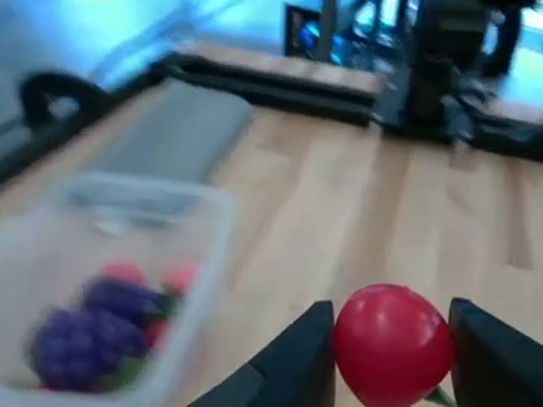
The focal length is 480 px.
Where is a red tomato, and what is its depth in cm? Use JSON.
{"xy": [394, 351], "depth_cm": 8.9}
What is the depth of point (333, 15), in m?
1.848
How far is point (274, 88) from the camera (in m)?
0.653
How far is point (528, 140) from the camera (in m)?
0.589
